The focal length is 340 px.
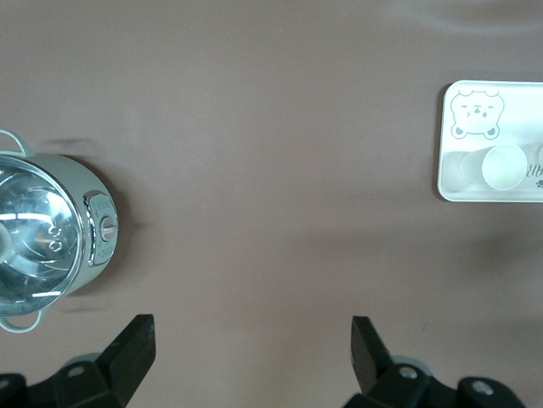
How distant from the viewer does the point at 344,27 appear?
60.0cm

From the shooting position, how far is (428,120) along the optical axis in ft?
2.040

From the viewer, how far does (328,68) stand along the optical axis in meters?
0.607

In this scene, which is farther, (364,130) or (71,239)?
(364,130)

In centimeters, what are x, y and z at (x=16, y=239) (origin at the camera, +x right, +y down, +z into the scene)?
(-41.0, 5.8, 53.7)

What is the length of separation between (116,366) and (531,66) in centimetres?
79.8

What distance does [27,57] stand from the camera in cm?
59.0

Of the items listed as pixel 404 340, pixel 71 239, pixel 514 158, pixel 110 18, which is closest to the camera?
pixel 71 239

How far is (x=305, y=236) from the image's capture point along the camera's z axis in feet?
2.093

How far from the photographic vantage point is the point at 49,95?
1.962 ft

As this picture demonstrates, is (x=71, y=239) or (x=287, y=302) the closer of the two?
(x=71, y=239)

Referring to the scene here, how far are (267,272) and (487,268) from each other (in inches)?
17.22

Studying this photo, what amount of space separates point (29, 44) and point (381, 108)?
2.088 feet

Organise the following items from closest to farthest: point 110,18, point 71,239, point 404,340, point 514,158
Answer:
point 71,239 → point 514,158 → point 110,18 → point 404,340

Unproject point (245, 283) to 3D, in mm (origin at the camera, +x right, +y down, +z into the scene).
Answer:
(-50, 152, 644)

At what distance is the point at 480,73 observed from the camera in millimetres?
615

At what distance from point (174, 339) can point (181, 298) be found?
0.278ft

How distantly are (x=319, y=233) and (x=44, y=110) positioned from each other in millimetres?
550

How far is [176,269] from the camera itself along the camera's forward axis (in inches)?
25.11

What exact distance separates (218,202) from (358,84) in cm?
33.7

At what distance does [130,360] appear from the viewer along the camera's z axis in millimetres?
127

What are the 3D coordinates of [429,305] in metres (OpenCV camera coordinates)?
(0.315, 0.202, 0.659)
